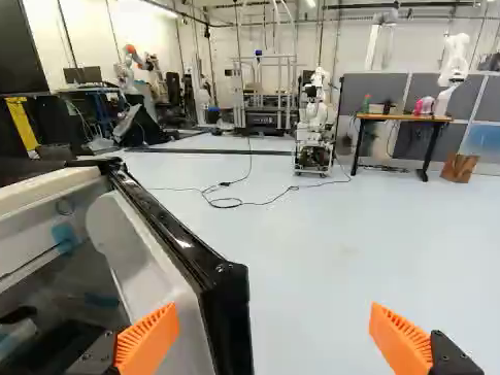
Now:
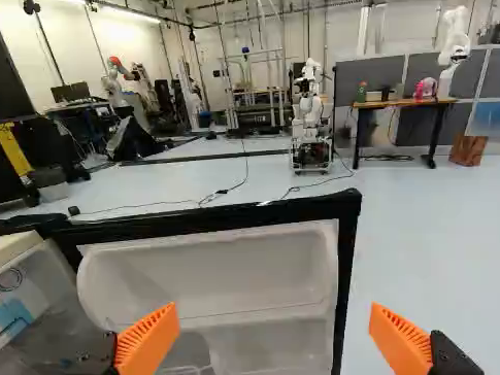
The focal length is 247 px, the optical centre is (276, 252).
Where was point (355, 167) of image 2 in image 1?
[353, 173]
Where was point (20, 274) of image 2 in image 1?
[73, 204]
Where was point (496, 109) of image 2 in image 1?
[489, 132]
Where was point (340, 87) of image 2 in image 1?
[345, 97]
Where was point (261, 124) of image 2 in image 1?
[267, 125]
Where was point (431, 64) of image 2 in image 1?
[432, 84]
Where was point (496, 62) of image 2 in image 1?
[492, 88]
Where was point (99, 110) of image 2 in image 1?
[109, 95]
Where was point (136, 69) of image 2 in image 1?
[149, 60]
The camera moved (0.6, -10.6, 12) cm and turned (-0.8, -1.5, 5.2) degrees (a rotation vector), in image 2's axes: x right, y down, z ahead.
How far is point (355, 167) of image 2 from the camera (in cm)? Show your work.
Same point in image 1: (353, 173)
Lens distortion: small
Corrected for the turn = (353, 173) rotated by (0.8, 1.5, -5.2) degrees = (353, 161)
Shift in y = 161 - 167 = -6 px, too small to triangulate
Depth ≈ 319.9 cm
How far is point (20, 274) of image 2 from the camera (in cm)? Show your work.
Same point in image 1: (73, 204)
Lens distortion: too large to triangulate
Depth ≈ 40.1 cm
